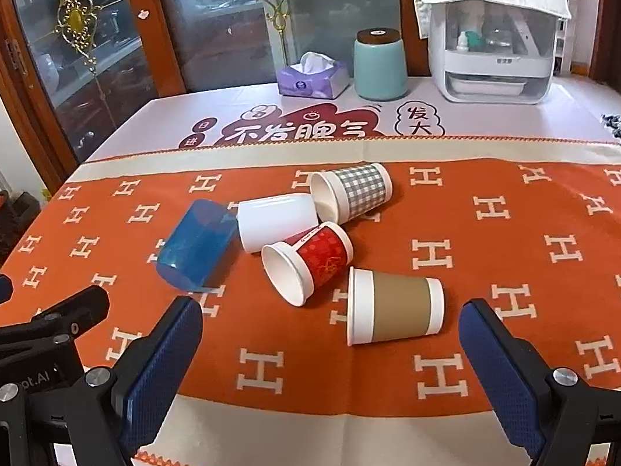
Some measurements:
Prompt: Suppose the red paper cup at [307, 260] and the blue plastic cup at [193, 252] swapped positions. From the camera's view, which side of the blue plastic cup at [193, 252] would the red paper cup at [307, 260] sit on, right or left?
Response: left

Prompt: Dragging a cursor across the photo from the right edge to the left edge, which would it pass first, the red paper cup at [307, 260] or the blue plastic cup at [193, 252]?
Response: the red paper cup

